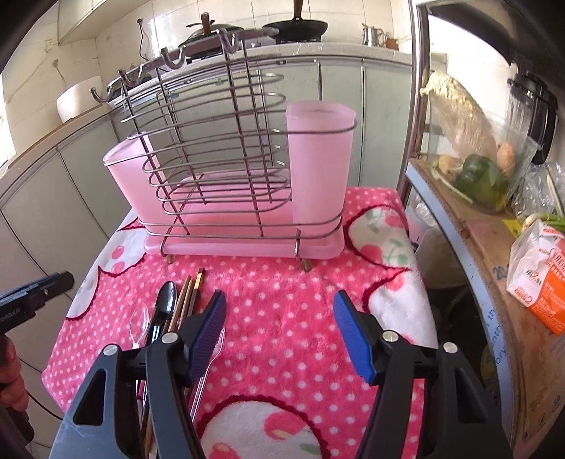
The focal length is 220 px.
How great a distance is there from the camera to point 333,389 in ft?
0.499

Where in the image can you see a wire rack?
(226, 148)

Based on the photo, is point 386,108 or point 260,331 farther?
point 386,108

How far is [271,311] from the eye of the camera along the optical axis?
0.716 ft

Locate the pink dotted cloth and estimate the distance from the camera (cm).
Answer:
(282, 293), 22.7 cm

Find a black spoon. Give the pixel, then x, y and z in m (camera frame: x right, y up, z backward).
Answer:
[165,300], at (-0.137, -0.072, -0.226)

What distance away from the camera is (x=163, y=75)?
0.598 meters

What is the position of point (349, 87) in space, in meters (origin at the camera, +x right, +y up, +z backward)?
(0.258, 0.580, -0.646)

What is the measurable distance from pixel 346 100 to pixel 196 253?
793 millimetres

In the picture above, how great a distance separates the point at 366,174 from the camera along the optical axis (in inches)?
36.29

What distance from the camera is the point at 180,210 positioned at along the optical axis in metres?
0.291

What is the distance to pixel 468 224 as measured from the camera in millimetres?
227

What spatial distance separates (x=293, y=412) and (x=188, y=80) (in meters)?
0.992

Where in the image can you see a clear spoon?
[140, 319]

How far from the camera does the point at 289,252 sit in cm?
23.3

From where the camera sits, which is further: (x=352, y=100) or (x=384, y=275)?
(x=352, y=100)

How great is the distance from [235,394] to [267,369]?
4.0cm

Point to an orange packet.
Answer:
(540, 278)

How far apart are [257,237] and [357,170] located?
0.831 meters

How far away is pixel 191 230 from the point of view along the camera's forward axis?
0.840 feet

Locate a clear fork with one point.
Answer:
(213,357)

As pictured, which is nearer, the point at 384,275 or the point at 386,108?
the point at 384,275

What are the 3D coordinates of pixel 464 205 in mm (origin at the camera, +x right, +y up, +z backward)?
(290, 55, -252)
